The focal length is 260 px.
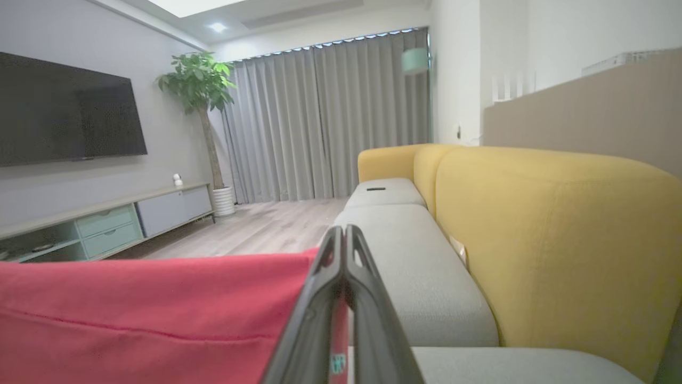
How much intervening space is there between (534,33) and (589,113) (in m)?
1.04

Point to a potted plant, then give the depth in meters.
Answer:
(200, 90), 3.001 meters

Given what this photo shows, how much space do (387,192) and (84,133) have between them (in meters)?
2.42

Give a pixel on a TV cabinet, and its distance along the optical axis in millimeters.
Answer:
[106, 218], 1908 millimeters

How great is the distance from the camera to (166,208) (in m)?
2.42

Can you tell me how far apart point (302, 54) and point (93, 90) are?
94.12 inches

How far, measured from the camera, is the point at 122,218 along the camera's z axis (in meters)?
2.03

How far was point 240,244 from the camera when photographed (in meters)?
2.31

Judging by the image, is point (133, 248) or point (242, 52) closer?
point (133, 248)

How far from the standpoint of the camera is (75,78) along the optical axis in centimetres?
193.3

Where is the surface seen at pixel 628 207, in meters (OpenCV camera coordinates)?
(0.508, -0.010, 0.443)

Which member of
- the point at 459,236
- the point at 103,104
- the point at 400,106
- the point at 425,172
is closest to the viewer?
the point at 459,236

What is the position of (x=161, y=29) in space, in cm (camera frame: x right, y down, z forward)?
(-200.4, -205.4, 282.6)

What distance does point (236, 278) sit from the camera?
111 mm

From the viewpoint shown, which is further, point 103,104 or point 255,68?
point 255,68

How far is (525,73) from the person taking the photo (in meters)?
1.48

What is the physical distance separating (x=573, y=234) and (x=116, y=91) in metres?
3.24

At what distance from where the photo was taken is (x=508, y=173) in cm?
67.6

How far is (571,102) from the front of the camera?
806 mm
